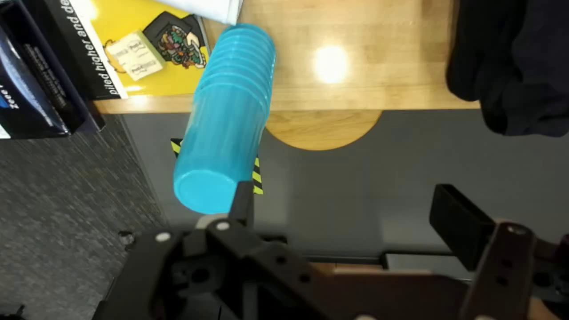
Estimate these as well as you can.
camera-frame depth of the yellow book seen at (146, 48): 40 cm
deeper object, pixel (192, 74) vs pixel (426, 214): Pixel (426, 214)
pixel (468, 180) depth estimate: 178 cm
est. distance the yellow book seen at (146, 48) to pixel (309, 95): 22 cm
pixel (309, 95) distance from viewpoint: 45 cm
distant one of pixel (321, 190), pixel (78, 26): Pixel (321, 190)
